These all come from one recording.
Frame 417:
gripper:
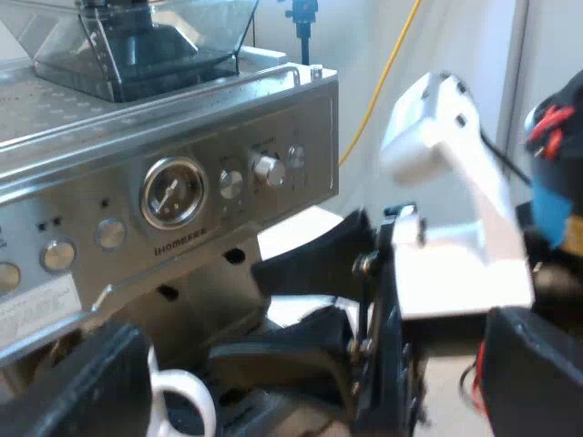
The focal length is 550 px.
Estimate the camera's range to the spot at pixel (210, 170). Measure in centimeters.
The camera is 34.2 cm from the spot at pixel (210, 170).
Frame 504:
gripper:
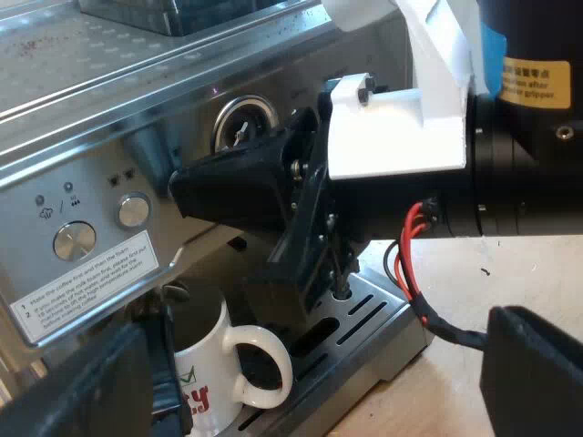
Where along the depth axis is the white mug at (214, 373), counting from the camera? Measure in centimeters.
Roughly 37.7 cm from the viewpoint.
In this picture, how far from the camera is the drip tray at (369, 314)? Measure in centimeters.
Its depth is about 49.2 cm.
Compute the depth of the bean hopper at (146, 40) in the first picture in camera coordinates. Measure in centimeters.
34.8 cm, roughly.
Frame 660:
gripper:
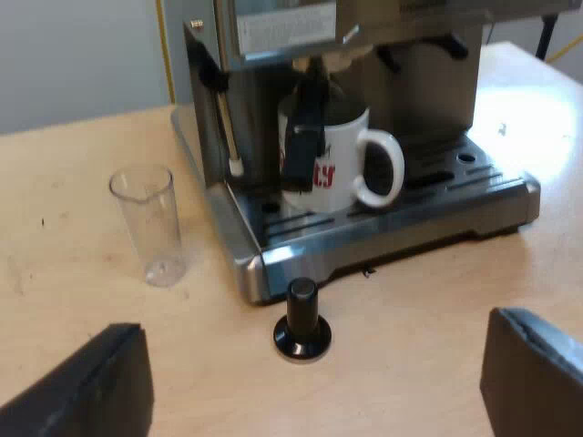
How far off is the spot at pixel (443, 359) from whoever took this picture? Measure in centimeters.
The spot at pixel (443, 359) sits about 46.2 cm away.
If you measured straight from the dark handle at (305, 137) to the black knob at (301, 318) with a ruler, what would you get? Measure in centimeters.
Estimated: 15.3 cm.
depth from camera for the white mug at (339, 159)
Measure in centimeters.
It's roughly 47.5 cm from the lens.
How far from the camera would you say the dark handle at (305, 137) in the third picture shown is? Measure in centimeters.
Roughly 36.3 cm from the viewpoint.
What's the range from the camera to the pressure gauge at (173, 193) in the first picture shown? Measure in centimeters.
Roughly 32.8 cm from the viewpoint.
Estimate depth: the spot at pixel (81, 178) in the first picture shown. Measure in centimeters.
It's about 28.2 cm away.
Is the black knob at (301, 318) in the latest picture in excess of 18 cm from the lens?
Yes
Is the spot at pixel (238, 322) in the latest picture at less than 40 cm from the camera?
No
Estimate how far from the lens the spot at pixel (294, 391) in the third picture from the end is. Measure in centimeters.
Looks like 23.9 cm.
